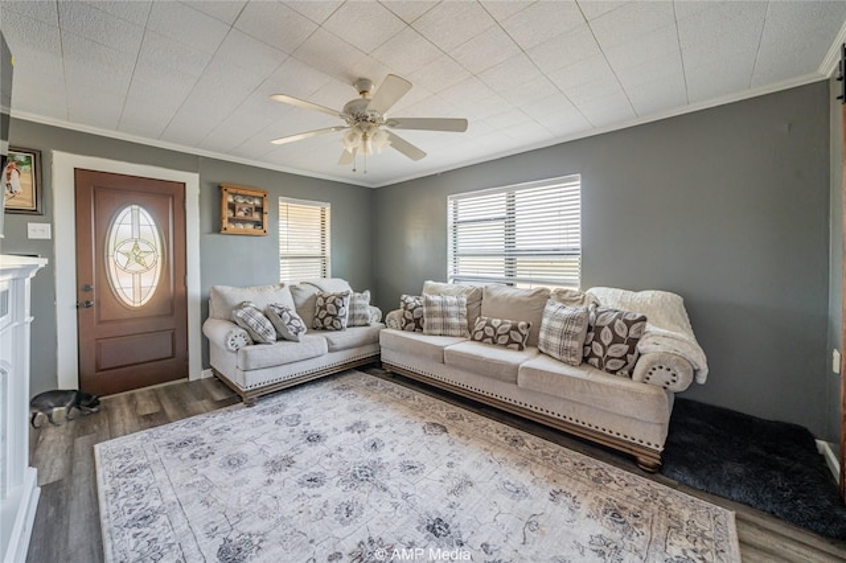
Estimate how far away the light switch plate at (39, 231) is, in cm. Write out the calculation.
Endpoints: (27, 231), (51, 231)
Actual size ≈ 20.8 cm
Size in the image = 51 - 27 = 24 px
Focal length ≈ 340 px
Distance from the camera = focal length * actual size / size in the image = 340 * 20.8 / 24 = 294.7 cm
